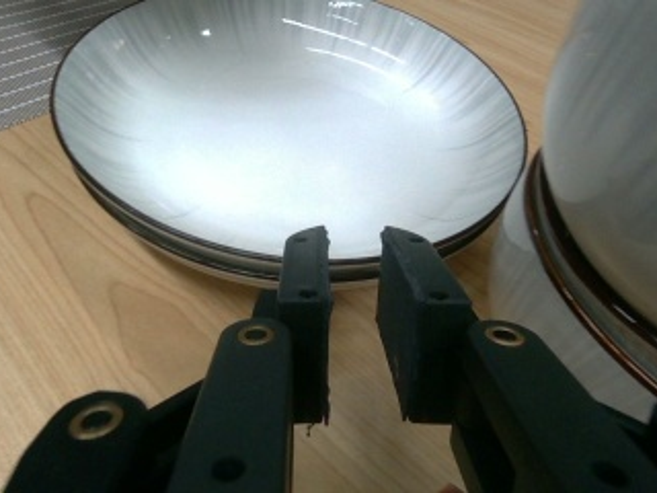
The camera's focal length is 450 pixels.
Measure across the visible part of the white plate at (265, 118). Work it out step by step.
Actual size ≈ 16.4 cm
Opposite edges: (60, 135), (524, 135)
Size in pixels = 524 - 60 = 464 px
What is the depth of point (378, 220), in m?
0.168
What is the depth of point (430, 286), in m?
0.076
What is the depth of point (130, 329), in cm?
14.4
